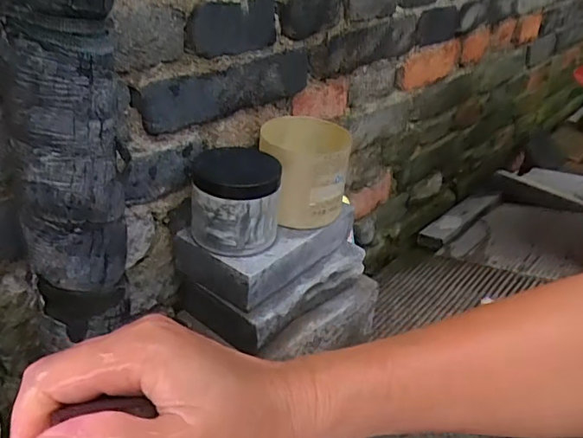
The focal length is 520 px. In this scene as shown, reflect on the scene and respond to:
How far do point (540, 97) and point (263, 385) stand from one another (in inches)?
53.29

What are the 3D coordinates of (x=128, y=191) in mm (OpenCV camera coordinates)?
(-158, -26, 508)

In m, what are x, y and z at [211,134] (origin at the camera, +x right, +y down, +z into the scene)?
(-0.087, -0.092, 0.574)

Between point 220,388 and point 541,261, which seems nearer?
point 220,388

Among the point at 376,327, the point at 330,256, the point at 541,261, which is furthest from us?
the point at 541,261

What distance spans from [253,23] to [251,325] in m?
0.312

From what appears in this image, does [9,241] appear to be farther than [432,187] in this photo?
No

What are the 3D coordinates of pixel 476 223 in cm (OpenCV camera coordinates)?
(37.8, 1.0, 107.4)

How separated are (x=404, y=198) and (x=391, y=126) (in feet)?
0.615

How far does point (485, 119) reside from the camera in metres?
1.132

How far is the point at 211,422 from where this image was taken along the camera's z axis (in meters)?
0.194

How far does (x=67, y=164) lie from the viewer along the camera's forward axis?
366 millimetres

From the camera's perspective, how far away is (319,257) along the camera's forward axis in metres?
0.619

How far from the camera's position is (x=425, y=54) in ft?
2.771

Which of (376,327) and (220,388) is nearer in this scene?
(220,388)

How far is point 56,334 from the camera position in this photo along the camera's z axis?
42.4 centimetres

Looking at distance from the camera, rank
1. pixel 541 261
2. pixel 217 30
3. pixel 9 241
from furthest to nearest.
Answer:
pixel 541 261, pixel 217 30, pixel 9 241

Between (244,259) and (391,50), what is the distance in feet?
1.376

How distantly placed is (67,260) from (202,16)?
25.9cm

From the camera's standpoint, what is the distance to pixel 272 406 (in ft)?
0.700

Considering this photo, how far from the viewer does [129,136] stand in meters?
0.490

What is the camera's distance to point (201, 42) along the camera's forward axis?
0.511 meters

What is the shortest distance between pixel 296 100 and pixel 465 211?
2.004 feet
